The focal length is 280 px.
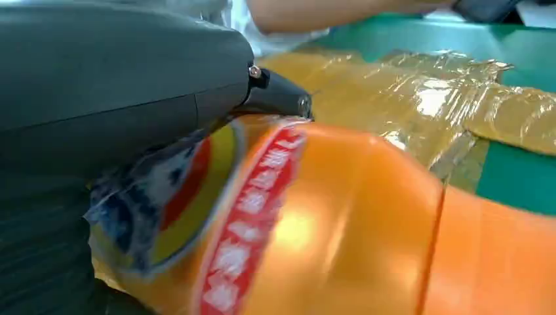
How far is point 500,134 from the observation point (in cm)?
23.9

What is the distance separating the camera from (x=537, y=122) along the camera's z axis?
0.25 meters

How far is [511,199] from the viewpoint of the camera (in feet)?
0.63

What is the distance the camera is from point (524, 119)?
25.0 cm
